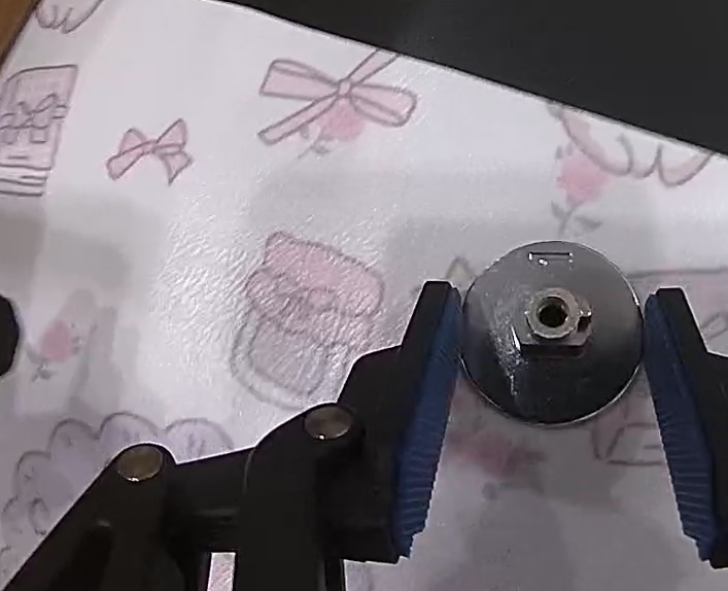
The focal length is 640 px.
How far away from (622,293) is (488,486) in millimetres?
49

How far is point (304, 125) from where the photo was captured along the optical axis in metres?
0.15

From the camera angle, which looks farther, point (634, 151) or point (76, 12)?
point (76, 12)

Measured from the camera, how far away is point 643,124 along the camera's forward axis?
12.7cm

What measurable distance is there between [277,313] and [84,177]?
72 mm

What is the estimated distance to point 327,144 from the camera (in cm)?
14.7

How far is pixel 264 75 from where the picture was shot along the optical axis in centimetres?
15.5

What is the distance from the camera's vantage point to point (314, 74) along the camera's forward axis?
15.1 centimetres

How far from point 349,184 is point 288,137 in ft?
0.07

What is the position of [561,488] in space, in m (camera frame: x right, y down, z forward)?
(0.038, 0.041, 0.123)

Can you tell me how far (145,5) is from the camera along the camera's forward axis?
0.562ft

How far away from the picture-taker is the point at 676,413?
8.8 cm

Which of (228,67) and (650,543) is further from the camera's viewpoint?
(228,67)

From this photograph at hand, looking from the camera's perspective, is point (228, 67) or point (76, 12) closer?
point (228, 67)

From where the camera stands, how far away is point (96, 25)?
17.6cm

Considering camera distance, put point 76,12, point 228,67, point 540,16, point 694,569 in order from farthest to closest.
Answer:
1. point 76,12
2. point 228,67
3. point 540,16
4. point 694,569

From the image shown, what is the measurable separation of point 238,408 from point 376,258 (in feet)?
0.16

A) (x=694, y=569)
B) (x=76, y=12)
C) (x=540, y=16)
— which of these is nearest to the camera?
(x=694, y=569)

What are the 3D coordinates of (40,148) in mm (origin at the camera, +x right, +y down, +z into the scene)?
(-102, -37, 174)

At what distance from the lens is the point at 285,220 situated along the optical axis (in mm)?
147

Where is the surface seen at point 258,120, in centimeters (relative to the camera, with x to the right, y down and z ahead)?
(-2.7, -4.2, 15.3)

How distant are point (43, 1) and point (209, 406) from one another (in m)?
0.15

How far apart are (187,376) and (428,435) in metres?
0.07
